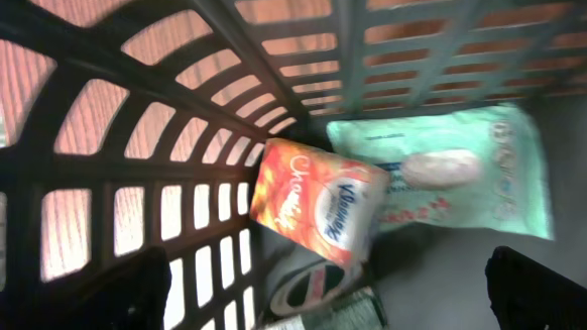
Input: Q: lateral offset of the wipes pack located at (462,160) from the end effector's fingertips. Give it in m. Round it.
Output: 0.08 m right, approximately.
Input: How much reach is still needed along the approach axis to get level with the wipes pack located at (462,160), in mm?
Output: Still 97 mm.
